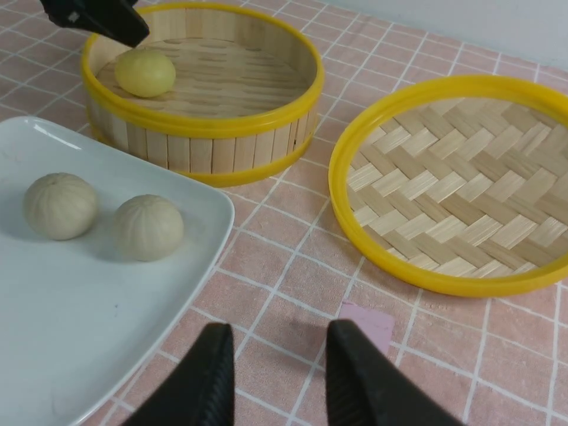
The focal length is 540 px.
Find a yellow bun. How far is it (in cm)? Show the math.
Location: (144, 68)
Opposite edges: (115, 73), (175, 73)
Size in pixels = 175 − 115 = 60 px
Actual size ≈ 5.4 cm
Depth = focal length × actual size / size in pixels = 540 × 5.4 / 60 = 48.6 cm
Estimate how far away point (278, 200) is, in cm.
46.0
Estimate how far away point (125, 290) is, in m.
0.378
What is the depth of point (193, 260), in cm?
39.5
